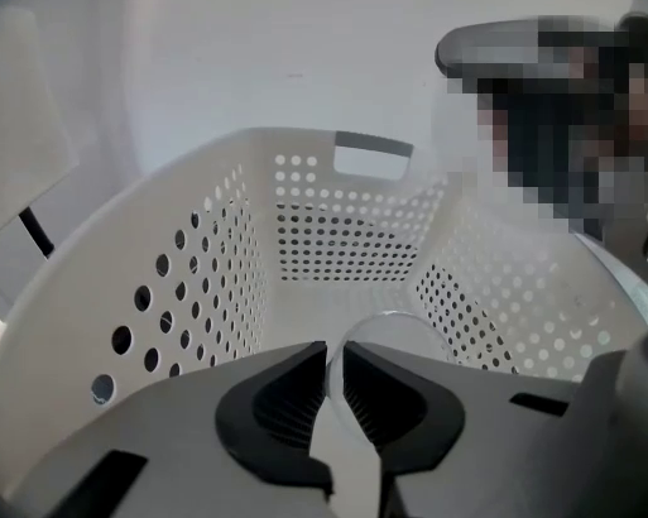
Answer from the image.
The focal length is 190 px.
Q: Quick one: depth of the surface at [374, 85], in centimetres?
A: 26.6 centimetres
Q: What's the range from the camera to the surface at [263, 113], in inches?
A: 14.1 inches
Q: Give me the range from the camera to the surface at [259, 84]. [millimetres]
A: 314 millimetres
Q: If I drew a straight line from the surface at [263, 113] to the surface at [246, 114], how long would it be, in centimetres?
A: 4.8 centimetres
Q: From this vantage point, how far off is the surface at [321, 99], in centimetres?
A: 31.0 centimetres
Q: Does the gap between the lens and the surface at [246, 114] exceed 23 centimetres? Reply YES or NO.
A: YES
